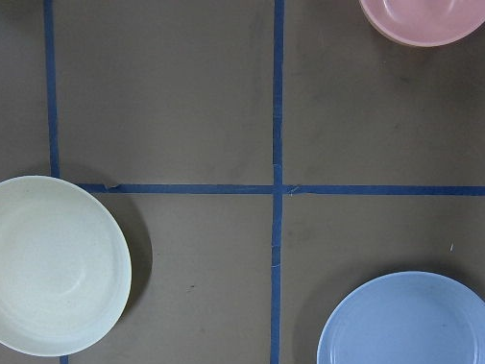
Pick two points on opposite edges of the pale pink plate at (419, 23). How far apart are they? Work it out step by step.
Physical span ≈ 10.3 cm
Edge pixels: (371, 23), (482, 23)
Span in pixels = 482 - 371 = 111 px
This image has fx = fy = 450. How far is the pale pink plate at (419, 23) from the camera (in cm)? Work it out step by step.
Depth = focal length * physical span / span in pixels = 450 * 10.3 / 111 = 41.8 cm
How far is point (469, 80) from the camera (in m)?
0.460
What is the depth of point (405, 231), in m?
0.486
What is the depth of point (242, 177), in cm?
48.7
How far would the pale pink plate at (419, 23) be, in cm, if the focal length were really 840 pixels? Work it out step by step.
Depth = focal length * physical span / span in pixels = 840 * 10.3 / 111 = 77.9 cm
